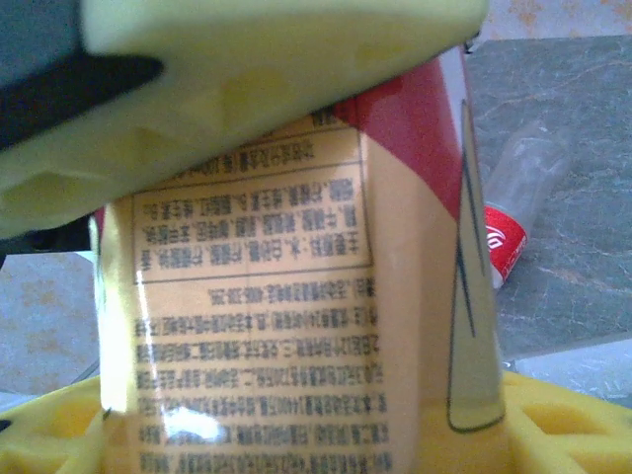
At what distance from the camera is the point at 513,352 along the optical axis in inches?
11.85

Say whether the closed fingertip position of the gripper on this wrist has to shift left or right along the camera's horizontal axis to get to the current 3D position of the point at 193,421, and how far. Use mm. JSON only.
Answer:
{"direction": "left", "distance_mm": 19}

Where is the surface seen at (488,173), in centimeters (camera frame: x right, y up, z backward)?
(19.3, 6.9, -44.1)

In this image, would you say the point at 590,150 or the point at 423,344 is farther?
the point at 590,150

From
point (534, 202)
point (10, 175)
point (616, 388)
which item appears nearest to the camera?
point (10, 175)

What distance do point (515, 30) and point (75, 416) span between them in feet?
2.364

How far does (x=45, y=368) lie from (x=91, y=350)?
0.077 m

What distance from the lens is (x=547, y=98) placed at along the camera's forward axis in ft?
1.525

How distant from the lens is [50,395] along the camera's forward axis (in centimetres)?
7.3

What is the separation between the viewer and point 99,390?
74 mm

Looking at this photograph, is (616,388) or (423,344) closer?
(423,344)

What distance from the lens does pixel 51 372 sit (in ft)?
2.198

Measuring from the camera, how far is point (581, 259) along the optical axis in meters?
0.317

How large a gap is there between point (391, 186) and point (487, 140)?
0.485m

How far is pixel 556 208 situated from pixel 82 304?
0.699m

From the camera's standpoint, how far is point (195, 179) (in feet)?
0.184

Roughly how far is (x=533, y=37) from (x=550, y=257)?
0.413 metres

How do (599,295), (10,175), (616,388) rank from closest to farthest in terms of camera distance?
(10,175)
(616,388)
(599,295)

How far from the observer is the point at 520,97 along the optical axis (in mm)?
496

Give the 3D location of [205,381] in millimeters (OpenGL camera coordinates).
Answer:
(-16, -21, -56)

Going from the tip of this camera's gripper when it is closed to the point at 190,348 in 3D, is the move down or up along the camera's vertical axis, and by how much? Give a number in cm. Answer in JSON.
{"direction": "up", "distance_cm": 1.8}

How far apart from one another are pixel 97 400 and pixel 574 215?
0.389m

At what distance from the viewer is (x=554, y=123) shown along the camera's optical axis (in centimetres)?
43.2

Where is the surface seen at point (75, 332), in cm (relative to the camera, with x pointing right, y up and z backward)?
(-42.0, -16.9, -65.8)

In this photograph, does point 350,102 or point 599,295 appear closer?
point 350,102

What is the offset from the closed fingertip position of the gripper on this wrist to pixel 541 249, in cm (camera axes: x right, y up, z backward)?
(19.8, 2.1, -25.0)

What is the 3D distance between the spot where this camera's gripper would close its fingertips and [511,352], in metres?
0.264
